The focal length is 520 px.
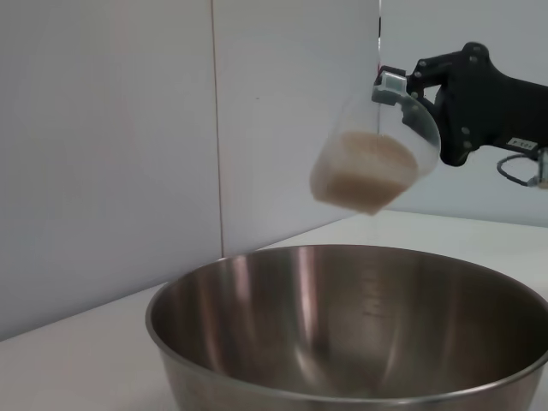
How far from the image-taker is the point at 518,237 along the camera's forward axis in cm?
73.6

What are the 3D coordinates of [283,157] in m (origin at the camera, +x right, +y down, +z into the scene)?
(0.022, -0.071, 0.746)

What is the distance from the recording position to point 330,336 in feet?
1.289

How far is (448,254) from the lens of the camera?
671 millimetres

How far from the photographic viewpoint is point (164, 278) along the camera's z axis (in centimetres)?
60.9

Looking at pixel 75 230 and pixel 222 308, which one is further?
pixel 75 230

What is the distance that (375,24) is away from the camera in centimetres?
88.7

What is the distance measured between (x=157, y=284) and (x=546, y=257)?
0.472m

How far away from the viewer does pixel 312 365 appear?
0.385 meters

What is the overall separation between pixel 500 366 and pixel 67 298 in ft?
1.293

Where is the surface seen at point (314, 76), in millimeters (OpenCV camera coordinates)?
(69, -195, 776)

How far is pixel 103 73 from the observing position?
1.681 feet

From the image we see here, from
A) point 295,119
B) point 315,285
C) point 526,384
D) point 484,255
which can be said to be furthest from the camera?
point 295,119

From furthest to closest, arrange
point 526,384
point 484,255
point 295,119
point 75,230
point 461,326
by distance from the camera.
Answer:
point 295,119 → point 484,255 → point 75,230 → point 461,326 → point 526,384

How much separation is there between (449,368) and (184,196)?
366 mm

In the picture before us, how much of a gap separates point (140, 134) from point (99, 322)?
0.197 metres

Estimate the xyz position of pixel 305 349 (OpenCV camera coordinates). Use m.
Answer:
(0.028, 0.106, 0.390)

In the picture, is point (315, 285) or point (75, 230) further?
point (75, 230)

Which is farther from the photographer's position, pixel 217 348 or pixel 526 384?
pixel 217 348

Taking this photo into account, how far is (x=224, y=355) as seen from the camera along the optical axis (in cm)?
35.4

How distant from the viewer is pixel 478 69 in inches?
15.49

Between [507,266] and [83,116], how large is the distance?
496mm

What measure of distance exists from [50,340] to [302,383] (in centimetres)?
23.7
